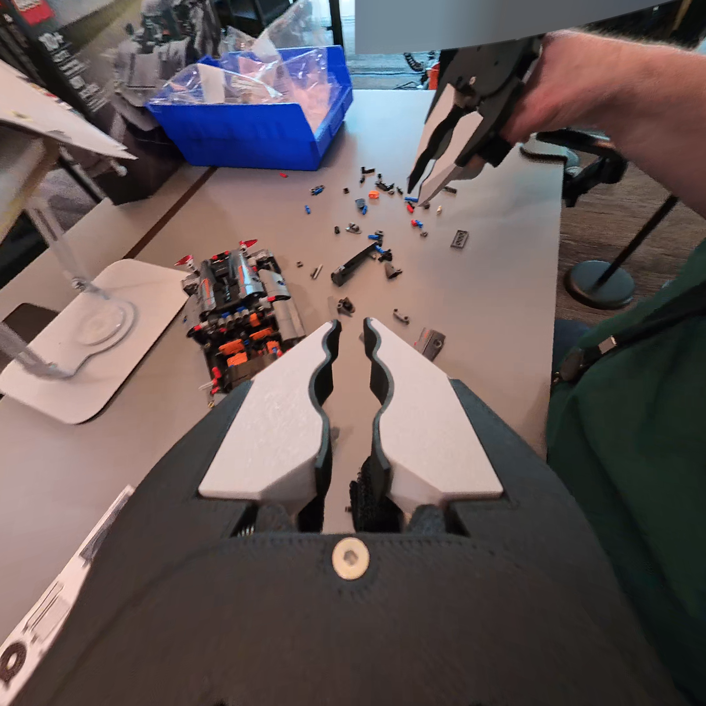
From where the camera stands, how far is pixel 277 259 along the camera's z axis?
1.369ft

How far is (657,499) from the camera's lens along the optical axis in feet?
0.56

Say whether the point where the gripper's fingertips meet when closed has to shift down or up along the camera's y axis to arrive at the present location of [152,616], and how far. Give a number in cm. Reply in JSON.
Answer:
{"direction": "down", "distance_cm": 5.4}

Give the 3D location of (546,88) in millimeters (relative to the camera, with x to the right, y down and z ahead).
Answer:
(168, -230, 257)

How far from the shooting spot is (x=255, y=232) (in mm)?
452

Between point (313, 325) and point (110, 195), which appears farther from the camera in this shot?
point (110, 195)

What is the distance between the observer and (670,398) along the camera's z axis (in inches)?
7.18

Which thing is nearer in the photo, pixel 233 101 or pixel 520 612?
pixel 520 612

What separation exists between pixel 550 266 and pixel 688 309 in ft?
0.60

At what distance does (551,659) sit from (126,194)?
719 millimetres

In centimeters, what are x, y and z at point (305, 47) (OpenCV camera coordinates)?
(-8.3, -53.5, 51.9)

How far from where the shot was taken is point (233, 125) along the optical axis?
475 mm

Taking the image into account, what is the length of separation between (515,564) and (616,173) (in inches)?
20.16

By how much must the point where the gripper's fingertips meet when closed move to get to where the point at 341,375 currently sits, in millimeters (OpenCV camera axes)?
(-12, 40, 165)

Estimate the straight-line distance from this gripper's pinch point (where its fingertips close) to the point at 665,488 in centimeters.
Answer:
20.1

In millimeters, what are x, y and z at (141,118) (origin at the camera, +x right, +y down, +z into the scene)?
(-351, -389, 492)

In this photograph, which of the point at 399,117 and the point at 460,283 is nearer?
the point at 460,283

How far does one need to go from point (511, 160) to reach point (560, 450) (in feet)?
1.48

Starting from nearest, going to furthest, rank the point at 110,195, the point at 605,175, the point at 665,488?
1. the point at 665,488
2. the point at 605,175
3. the point at 110,195

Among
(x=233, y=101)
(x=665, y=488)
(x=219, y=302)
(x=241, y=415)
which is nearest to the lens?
(x=241, y=415)

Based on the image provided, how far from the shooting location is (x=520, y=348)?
12.14 inches

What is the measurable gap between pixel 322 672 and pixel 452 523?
0.03m

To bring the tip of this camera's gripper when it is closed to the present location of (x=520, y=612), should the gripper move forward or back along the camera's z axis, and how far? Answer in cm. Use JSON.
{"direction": "back", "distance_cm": 10.8}

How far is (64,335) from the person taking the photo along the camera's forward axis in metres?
0.38

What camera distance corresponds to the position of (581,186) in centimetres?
44.1

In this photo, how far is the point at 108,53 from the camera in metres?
0.43

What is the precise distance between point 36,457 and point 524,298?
1.820ft
